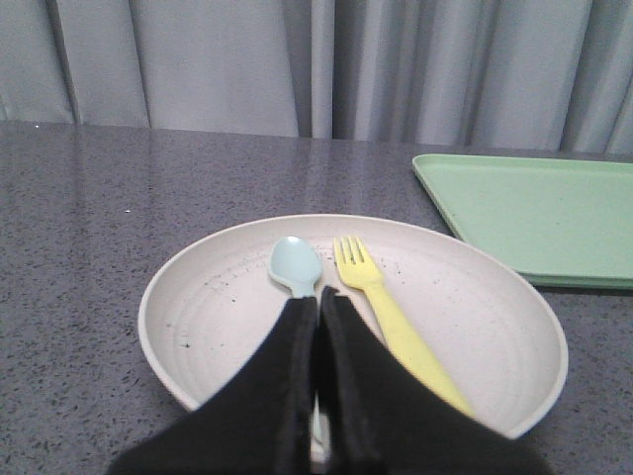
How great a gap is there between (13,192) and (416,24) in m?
0.492

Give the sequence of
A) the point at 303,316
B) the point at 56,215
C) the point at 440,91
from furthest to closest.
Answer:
the point at 440,91, the point at 56,215, the point at 303,316

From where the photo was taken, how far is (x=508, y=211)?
43.0 centimetres

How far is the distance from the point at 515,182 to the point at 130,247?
1.250 ft

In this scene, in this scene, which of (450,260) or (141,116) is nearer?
(450,260)

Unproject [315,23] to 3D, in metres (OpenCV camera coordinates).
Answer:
(-0.003, -0.235, 0.597)

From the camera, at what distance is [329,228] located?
1.100ft

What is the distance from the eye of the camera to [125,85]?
0.621 m

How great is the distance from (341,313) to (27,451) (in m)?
0.151

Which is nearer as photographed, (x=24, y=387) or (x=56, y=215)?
(x=24, y=387)

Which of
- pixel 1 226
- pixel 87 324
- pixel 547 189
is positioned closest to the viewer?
pixel 87 324

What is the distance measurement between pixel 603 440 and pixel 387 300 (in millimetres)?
116

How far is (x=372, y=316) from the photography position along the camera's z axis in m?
0.270

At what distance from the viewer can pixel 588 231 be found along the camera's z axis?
1.304 ft

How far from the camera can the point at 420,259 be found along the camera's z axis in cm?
31.8

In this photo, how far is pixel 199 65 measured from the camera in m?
0.612

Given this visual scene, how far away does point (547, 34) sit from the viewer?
1.994 ft

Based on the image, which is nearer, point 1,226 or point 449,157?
point 1,226

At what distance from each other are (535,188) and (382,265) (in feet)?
0.822

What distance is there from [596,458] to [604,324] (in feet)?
0.361

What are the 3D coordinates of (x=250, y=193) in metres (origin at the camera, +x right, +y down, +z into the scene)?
(-0.061, -0.020, 0.445)

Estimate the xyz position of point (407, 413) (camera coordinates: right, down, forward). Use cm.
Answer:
(1.3, 2.8, 6.8)

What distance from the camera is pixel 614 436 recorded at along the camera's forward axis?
0.206 m
